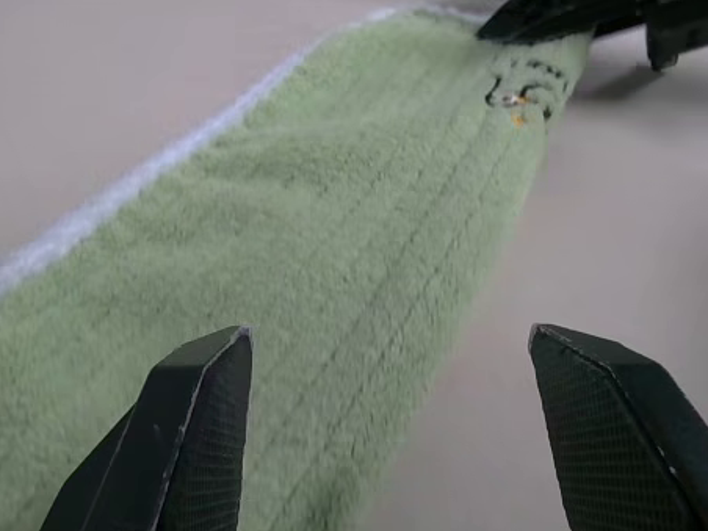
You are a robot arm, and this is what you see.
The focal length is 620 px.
Q: Depth of the spot at (622, 83) from the viewer? I need it in mm. Tell me briefly.
A: Around 297 mm.
Q: Who is nearer to the camera, the spot at (180, 470) or the spot at (362, 58)? Tell me briefly.
A: Should be the spot at (180, 470).
Q: Camera distance of the spot at (93, 202)? I need it in mm. Tell me briefly.
A: 193 mm from the camera.
